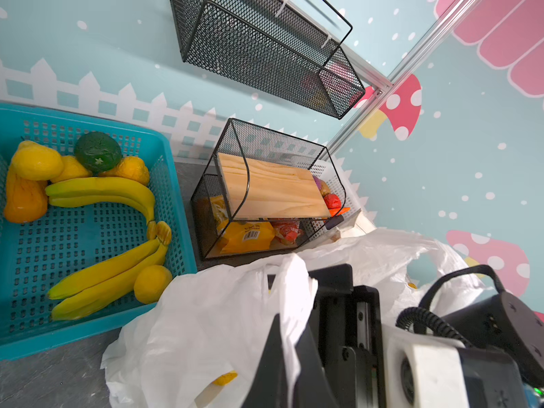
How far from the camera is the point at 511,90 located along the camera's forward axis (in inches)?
20.37

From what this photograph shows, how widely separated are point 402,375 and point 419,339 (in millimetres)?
19

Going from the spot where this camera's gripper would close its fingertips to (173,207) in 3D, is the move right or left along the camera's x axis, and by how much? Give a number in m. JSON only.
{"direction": "left", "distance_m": 0.192}

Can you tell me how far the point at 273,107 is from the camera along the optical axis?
0.67 m

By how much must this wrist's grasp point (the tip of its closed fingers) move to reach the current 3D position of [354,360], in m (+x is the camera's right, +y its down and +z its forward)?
(0.049, 0.050, 0.057)

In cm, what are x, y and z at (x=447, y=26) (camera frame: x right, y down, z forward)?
(50.7, -47.9, 60.6)

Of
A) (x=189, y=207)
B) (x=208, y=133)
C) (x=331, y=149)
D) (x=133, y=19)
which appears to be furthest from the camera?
(x=331, y=149)

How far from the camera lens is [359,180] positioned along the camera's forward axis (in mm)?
849

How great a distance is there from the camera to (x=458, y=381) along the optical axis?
92mm

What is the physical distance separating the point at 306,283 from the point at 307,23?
0.54 metres

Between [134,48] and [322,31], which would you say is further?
[322,31]

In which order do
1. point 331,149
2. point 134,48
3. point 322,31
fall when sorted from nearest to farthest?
point 134,48
point 322,31
point 331,149

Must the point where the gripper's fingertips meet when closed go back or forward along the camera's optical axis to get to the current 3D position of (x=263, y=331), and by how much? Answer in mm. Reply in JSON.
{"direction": "forward", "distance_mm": 37}

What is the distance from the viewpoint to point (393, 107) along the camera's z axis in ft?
2.44

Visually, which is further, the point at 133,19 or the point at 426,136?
the point at 426,136

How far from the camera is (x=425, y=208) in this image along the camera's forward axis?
0.68 meters

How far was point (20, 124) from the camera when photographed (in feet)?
1.32

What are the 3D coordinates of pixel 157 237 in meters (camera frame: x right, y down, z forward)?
(-0.207, 0.056, 0.438)

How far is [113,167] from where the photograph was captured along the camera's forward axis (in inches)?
18.35

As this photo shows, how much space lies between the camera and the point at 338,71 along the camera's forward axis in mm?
532

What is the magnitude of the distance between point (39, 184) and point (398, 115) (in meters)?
0.91

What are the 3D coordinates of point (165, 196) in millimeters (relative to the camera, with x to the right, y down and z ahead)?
(-213, -15, 481)

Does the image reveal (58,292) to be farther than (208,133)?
No

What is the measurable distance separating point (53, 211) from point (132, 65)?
0.29 meters

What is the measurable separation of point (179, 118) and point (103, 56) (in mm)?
177

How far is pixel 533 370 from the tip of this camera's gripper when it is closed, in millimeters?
170

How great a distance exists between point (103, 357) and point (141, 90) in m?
0.46
